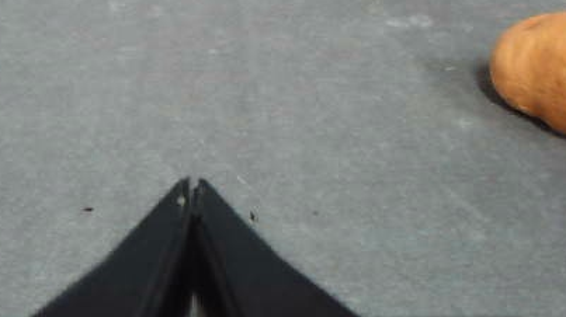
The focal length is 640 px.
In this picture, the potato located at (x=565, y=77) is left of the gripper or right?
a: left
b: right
b: right
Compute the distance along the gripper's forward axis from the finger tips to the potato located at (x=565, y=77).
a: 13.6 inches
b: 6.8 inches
b: 6.8 inches
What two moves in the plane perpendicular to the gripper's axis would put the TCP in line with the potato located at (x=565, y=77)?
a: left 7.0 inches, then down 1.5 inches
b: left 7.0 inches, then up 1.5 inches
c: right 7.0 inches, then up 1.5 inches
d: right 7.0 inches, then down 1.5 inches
d: right 7.0 inches, then down 1.5 inches
